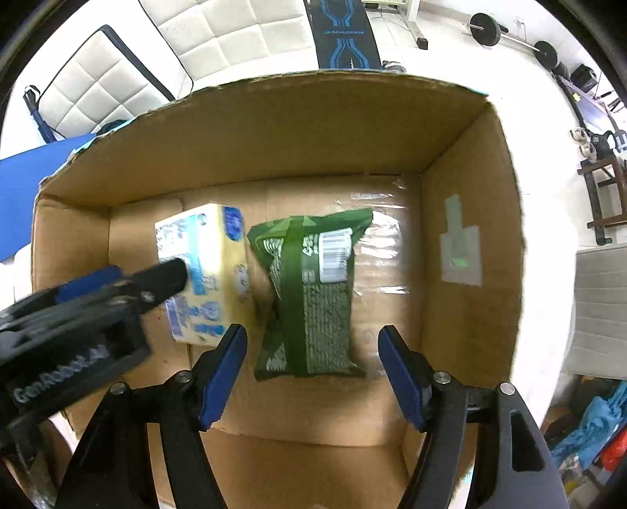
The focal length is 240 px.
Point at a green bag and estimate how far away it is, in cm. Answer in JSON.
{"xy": [314, 290], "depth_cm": 11.1}
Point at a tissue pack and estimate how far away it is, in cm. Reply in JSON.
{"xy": [208, 270], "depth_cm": 12.2}
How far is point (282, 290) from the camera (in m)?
0.115
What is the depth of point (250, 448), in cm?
16.4
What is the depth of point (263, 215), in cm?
16.4
